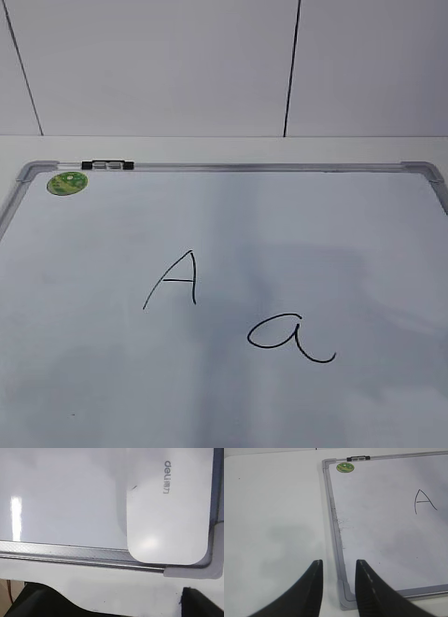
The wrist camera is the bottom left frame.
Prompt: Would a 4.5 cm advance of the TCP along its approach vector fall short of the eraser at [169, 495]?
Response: Yes.

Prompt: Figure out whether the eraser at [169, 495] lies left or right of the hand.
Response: Right!

